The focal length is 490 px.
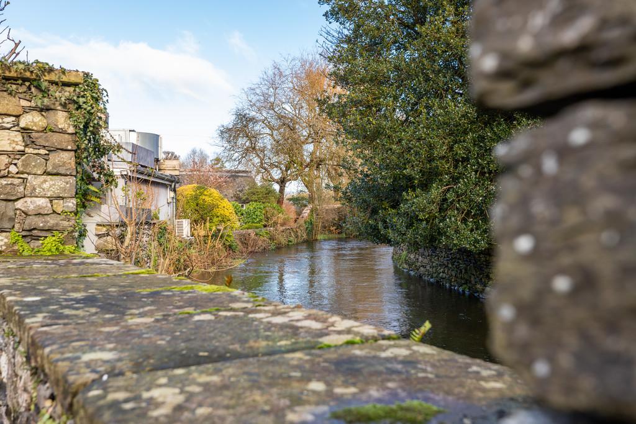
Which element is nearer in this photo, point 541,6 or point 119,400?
point 541,6

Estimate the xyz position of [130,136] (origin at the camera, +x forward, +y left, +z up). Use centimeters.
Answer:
(1529, 583, 233)

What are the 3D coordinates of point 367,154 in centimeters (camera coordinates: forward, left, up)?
(1093, -110, 127)

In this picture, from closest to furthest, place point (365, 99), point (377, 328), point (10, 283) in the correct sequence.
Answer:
point (377, 328), point (10, 283), point (365, 99)

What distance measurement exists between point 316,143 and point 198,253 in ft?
45.6

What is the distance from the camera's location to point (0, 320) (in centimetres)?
296

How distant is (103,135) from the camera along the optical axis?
683cm

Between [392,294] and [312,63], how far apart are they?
728 inches

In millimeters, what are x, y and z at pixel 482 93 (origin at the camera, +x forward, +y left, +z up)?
(672, -224, 162)

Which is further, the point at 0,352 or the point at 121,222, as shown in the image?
the point at 121,222

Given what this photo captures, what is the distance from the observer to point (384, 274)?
13.6 metres

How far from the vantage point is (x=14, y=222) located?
582 centimetres

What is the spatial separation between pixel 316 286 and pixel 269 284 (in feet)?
3.89

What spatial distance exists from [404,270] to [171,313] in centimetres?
1266

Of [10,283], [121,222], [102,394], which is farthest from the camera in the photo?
[121,222]

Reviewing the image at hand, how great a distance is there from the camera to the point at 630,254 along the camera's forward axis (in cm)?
52

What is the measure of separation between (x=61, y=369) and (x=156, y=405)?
0.50 metres

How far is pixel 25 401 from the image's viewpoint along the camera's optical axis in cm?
214

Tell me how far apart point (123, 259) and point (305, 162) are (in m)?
19.2

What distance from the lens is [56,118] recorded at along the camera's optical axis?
19.8ft

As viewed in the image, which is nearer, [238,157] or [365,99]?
[365,99]

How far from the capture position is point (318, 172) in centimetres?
2709

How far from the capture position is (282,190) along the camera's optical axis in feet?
91.7
